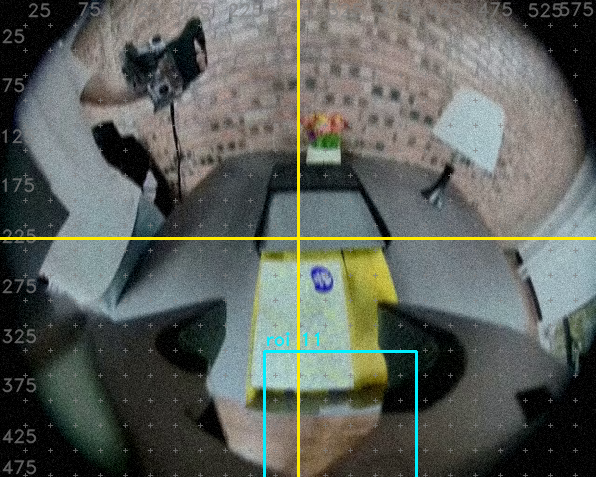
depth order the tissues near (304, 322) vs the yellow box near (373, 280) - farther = The yellow box.
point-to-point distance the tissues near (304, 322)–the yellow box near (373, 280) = 0.132 m.
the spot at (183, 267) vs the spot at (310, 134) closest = The spot at (183, 267).
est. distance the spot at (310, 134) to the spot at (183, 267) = 0.533 m.
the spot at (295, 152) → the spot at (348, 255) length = 0.610 m.
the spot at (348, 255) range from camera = 0.225 m.
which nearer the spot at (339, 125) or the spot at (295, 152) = The spot at (339, 125).
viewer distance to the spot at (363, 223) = 0.237 m.
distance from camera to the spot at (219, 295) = 0.223 m.
